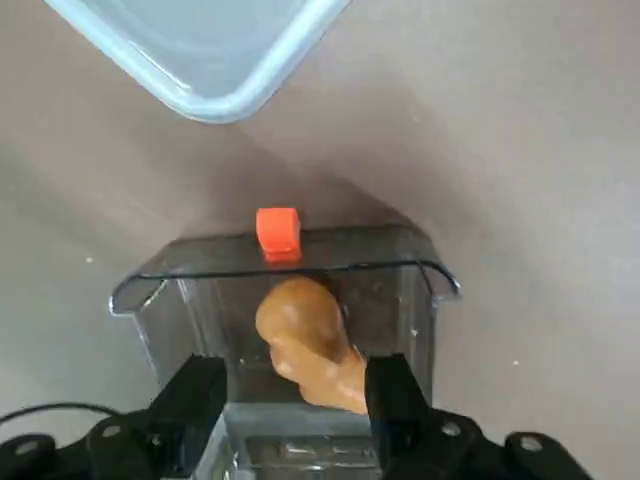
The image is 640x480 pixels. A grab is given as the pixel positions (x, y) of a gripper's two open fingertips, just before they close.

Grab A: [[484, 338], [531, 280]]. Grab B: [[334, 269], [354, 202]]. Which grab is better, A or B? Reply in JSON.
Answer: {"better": "B", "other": "misses"}

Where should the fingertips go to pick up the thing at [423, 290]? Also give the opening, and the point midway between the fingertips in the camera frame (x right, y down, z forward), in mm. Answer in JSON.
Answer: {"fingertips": [[301, 279], [353, 189]], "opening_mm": 49, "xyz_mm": [1, -3, 169]}

